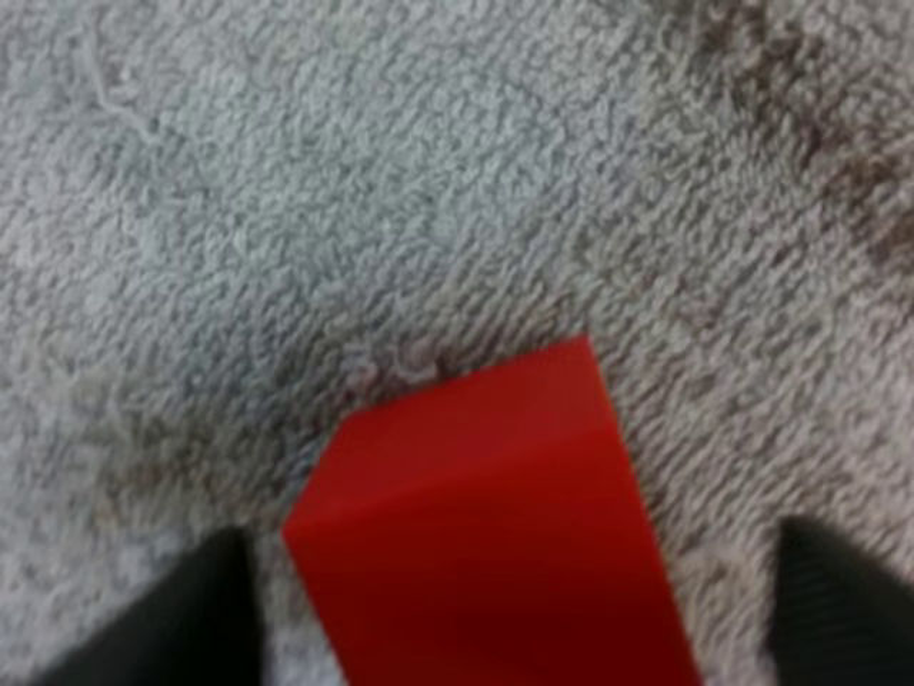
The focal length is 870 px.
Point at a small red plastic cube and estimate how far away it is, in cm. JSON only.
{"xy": [467, 535], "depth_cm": 9.6}
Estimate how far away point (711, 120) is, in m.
0.114
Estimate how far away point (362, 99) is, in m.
0.116
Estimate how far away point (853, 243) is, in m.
0.118
